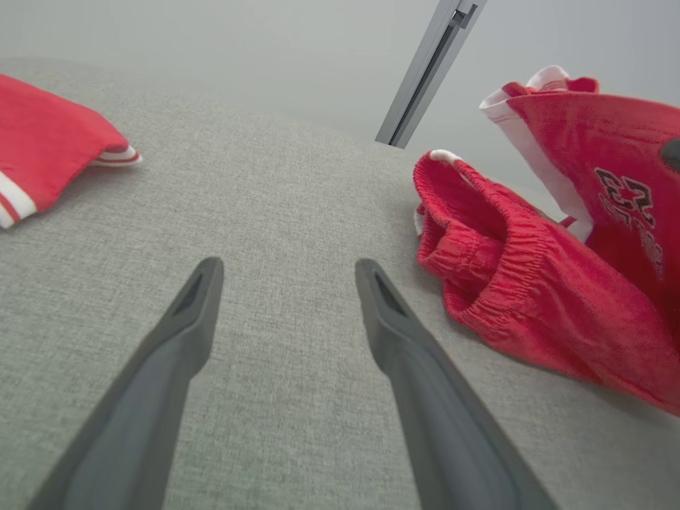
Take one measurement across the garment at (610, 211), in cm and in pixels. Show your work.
Real size: about 13.5 cm
Opposite edges: (553, 368), (651, 102)
Apparent size = sqrt((651 - 553)^2 + (368 - 102)^2) = 283 px
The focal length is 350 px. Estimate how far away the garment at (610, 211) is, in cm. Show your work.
Distance from the camera = focal length * real size / apparent size = 350 * 13.5 / 283 = 16.7 cm
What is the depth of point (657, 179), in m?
0.15
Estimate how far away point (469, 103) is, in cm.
61.6
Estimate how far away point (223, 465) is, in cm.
12.2
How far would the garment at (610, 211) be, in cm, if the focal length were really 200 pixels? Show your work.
Distance from the camera = focal length * real size / apparent size = 200 * 13.5 / 283 = 9.5 cm
